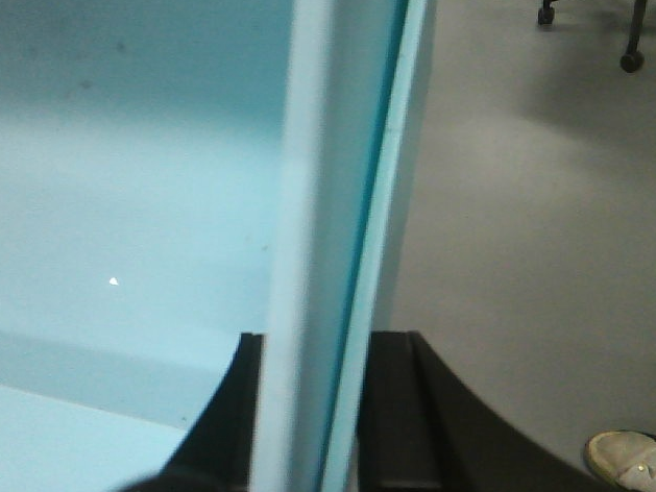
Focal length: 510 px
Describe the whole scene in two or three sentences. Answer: A pale blue panel with a raised, rounded edge fills the left and middle of the view, with blurred black gripper fingers at the bottom. To the right is a plain grey floor, with dark caster wheels at the top and part of a light-coloured shoe in the bottom corner.
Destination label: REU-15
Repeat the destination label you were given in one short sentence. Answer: The destination label is REU-15.
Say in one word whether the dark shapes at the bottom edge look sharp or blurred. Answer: Blurred
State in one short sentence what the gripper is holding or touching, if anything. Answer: Its fingers are on either side of the pale blue edge, but it isn't clear whether they are touching it.
Guess how far the spot at (x=407, y=117) is from the lens. Roughly is fine. Answer: 12 centimetres
Could you estimate how far the point located at (x=118, y=181) is from the camera? Roughly is fine. Answer: 21 centimetres
